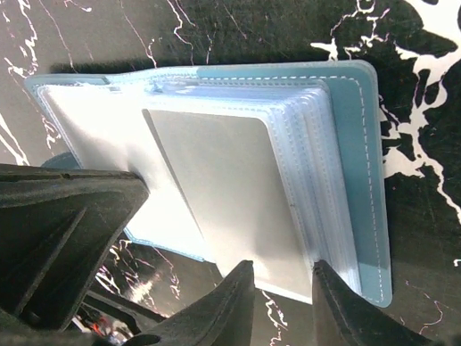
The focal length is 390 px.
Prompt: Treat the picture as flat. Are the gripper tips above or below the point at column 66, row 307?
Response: above

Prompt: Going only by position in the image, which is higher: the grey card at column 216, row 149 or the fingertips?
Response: the grey card at column 216, row 149

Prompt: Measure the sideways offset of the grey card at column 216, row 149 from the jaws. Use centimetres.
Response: left by 2.1

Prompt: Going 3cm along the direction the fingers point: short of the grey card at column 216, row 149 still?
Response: no

